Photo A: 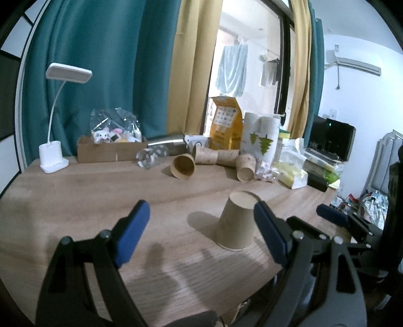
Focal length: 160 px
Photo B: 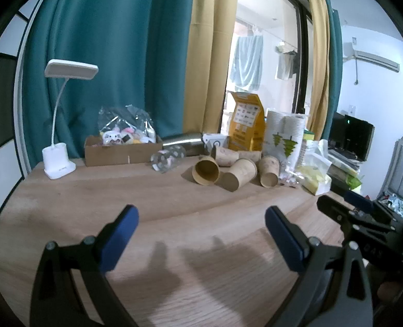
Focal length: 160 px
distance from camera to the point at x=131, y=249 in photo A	7 cm
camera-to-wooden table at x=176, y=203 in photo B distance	33 cm
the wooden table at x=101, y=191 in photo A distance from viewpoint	31 cm
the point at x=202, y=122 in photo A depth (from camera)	71 cm
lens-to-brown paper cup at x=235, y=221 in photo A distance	21 cm
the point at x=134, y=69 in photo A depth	50 cm
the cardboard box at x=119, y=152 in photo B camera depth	44 cm
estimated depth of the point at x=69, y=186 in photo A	28 cm
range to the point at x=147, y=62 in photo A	46 cm
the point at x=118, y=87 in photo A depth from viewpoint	48 cm
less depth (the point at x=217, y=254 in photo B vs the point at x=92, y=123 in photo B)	the point at x=217, y=254 in photo B
